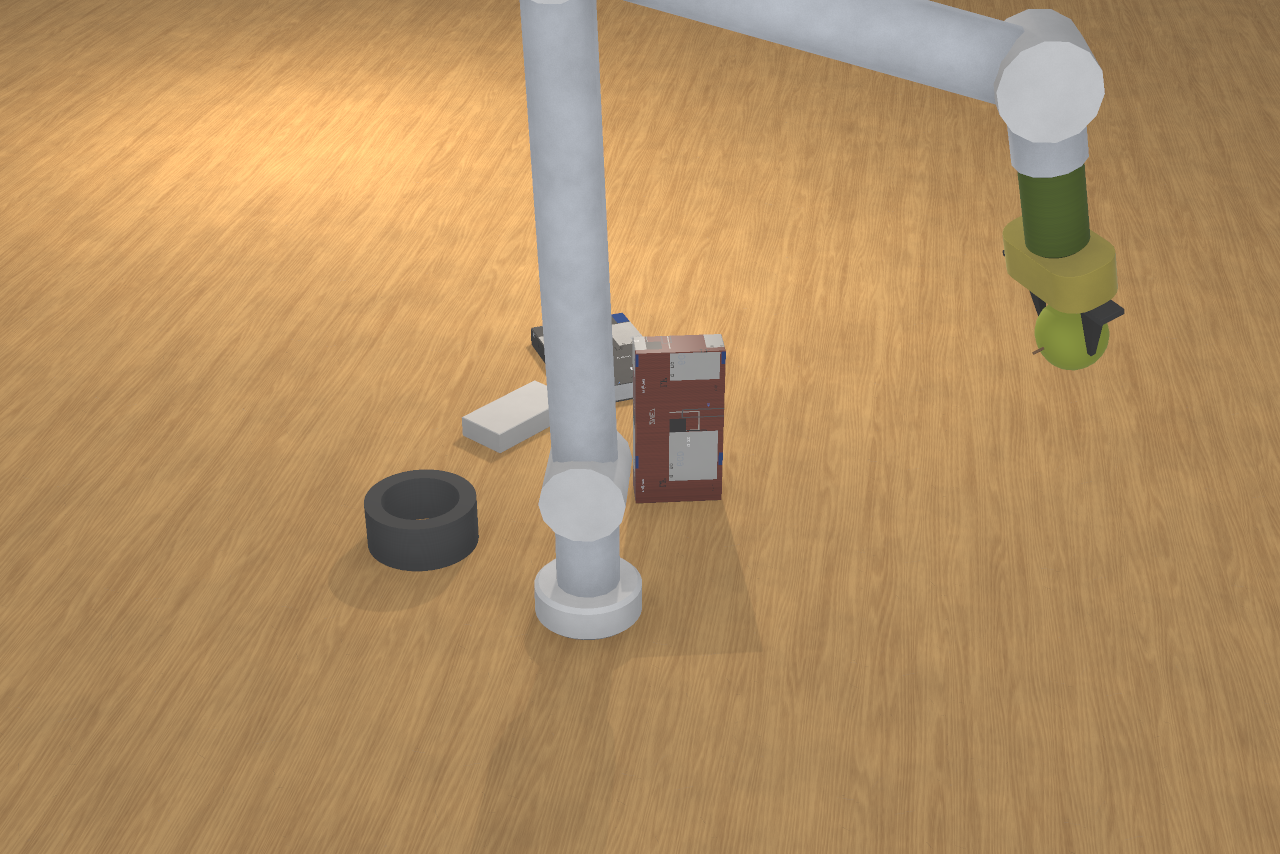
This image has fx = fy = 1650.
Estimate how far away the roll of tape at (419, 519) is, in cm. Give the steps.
True size ≈ 10.5 cm
Endpoints: (366, 523), (477, 516)
Size in the image = √((477 - 366)² + (523 - 516)²) = 111 px
Depth = focal length × true size / size in the image = 1650 × 10.5 / 111 = 156.1 cm
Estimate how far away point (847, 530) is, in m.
1.639
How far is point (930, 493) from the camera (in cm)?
169.9
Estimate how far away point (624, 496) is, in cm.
141.8
